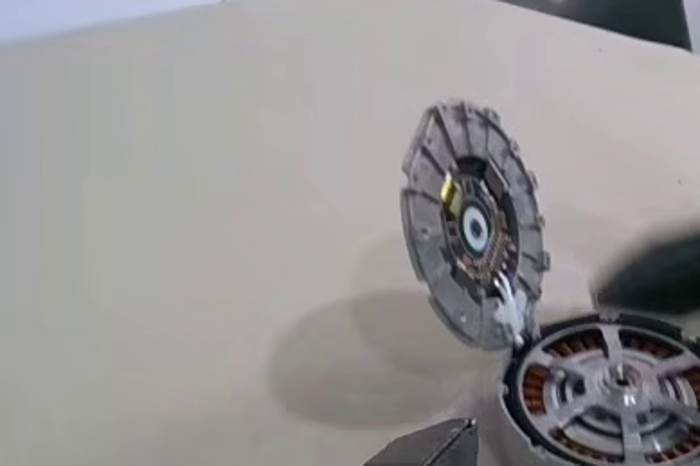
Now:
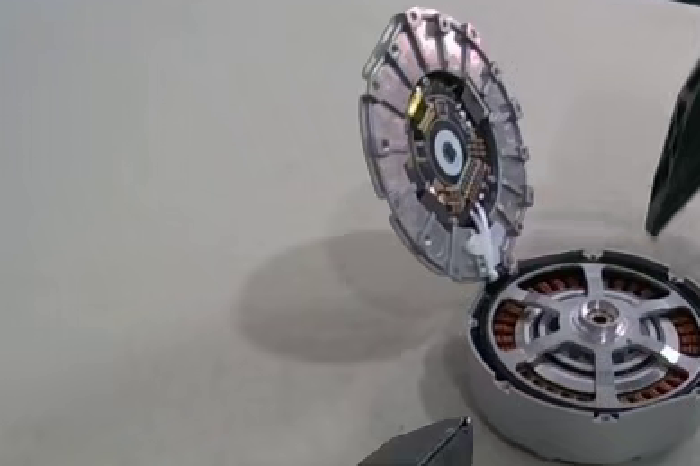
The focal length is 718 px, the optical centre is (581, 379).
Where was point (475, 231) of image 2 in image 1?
[501, 300]
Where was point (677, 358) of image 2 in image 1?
[696, 417]
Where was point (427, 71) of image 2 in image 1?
[456, 156]
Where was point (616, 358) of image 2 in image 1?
[640, 420]
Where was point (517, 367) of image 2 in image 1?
[549, 432]
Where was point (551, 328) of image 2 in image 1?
[577, 391]
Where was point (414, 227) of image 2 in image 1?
[451, 306]
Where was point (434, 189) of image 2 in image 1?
[464, 265]
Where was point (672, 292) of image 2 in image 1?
[685, 350]
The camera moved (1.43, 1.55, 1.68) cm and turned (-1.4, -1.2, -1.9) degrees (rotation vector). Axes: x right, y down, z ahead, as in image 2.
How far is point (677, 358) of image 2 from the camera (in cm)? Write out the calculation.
Same point in image 1: (696, 417)
Lens distortion: small
Without the rotation = (696, 417) rotated by (1.4, 1.2, 1.9) degrees = (710, 404)
Parallax in y = 404 - 358 = 46 px
Pixels from centre = 404 - 379 = 25 px
Depth = (focal length × move down - pixels from centre × move ahead) / parallax = (718 × 1.55 - 25 × 1.68) / 46 = (1112.9 - 42) / 46 = 1070.9 / 46 = 23.3 cm
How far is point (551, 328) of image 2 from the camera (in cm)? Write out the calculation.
Same point in image 1: (577, 391)
Lens distortion: small
Without the rotation = (577, 391) rotated by (1.4, 1.2, 1.9) degrees = (592, 374)
Parallax in y = 374 - 328 = 46 px
Pixels from centre = 374 - 379 = -5 px
Depth = (focal length × move down - pixels from centre × move ahead) / parallax = (718 × 1.55 - (-5) × 1.68) / 46 = (1112.9 - (-8.4)) / 46 = 1121.3 / 46 = 24.4 cm
